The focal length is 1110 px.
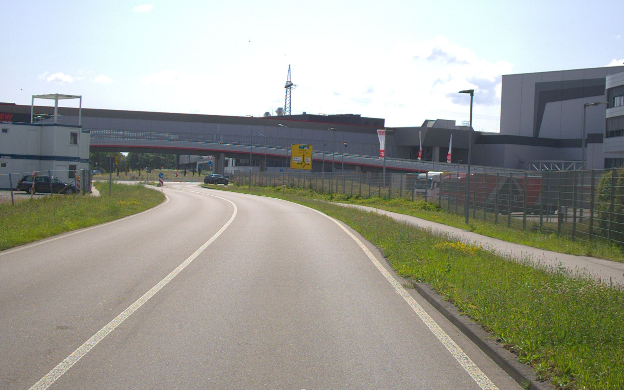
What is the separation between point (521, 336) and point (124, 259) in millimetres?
11178

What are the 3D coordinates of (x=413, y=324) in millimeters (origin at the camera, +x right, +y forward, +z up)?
(1090, 11710, -1395)

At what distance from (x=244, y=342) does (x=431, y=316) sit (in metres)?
2.90

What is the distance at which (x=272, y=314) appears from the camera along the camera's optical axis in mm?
12418

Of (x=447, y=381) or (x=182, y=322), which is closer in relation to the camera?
(x=447, y=381)

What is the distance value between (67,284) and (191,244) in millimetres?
8592

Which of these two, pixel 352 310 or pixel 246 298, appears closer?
pixel 352 310

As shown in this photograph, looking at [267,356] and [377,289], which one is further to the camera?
[377,289]

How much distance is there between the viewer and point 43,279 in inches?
630

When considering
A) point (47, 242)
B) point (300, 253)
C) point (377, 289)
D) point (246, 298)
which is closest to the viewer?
point (246, 298)

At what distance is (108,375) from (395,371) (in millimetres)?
2238

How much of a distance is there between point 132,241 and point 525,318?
14.9 metres

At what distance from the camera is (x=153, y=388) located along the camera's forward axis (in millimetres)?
8053

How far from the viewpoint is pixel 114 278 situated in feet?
53.4

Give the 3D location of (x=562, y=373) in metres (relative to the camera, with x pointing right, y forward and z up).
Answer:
(1.82, 8.02, -1.31)

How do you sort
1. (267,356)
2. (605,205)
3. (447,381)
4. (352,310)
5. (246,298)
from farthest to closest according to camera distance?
(605,205), (246,298), (352,310), (267,356), (447,381)

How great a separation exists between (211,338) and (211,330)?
526mm

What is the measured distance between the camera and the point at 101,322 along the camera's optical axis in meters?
11.5

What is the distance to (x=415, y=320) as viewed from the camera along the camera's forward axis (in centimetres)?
1199

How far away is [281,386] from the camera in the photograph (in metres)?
8.15

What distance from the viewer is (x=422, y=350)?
32.6 ft

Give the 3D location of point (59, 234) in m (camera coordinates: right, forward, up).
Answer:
(-5.87, 26.12, -1.01)

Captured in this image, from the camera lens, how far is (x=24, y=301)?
1313cm
